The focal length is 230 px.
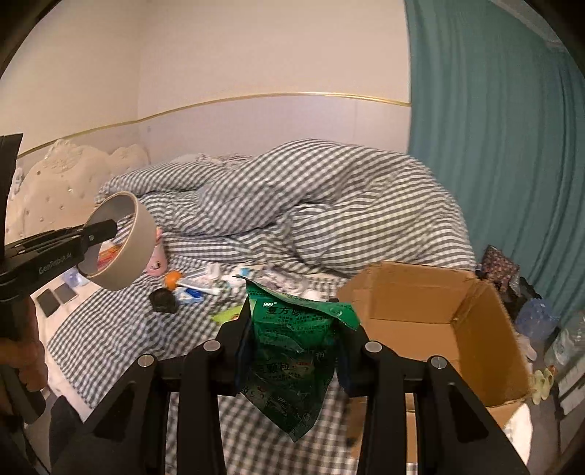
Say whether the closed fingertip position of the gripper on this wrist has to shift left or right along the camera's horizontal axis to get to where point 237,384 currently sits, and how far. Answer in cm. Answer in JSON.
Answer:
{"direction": "left", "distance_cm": 2.0}

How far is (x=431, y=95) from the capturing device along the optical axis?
3.199 feet

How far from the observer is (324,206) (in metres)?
0.559

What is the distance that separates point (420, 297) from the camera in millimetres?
396

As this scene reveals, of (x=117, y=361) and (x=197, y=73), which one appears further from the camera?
(x=197, y=73)

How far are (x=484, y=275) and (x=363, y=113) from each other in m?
1.519

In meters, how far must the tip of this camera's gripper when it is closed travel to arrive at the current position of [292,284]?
0.415

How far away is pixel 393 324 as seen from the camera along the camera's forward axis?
43.4 cm

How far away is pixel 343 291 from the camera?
418 millimetres

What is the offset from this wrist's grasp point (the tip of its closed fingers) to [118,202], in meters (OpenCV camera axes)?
(-0.163, -0.076, 0.032)

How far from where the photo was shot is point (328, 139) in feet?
4.099

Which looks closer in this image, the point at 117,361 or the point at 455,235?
the point at 117,361

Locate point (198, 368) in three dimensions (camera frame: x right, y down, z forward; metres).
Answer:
(-0.032, 0.041, 0.063)

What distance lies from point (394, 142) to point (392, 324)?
3.747 ft

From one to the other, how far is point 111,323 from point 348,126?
1431mm

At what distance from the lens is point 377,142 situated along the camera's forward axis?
118.5 cm

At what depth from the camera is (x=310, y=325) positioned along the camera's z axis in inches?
3.70

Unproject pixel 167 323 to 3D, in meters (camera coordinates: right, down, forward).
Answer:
(-0.289, 0.182, 0.442)

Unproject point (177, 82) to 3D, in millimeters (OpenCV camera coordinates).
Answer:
(-866, -1225, 1198)

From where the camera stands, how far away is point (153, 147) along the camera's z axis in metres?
1.502

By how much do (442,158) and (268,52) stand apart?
4.295 feet

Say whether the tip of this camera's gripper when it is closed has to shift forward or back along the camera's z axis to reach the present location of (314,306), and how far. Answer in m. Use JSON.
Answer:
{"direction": "back", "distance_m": 0.033}

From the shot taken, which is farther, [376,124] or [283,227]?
[376,124]

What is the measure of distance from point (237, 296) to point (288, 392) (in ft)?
1.524

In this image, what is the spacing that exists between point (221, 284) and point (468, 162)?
1639mm

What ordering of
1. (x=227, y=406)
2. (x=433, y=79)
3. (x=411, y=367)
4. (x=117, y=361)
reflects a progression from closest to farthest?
(x=411, y=367) < (x=227, y=406) < (x=117, y=361) < (x=433, y=79)

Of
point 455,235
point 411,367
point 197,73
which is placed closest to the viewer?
point 411,367
